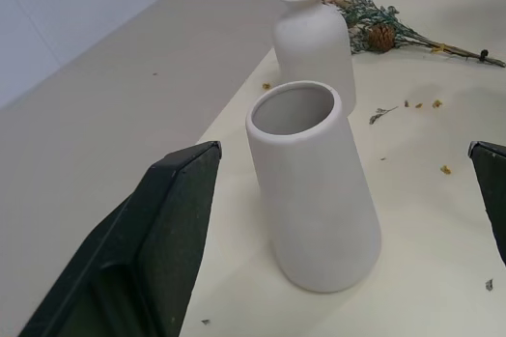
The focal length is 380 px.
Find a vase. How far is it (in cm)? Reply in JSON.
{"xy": [314, 192], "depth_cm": 21.5}
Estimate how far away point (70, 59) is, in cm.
70.1
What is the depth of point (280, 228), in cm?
24.3
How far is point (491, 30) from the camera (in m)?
0.498
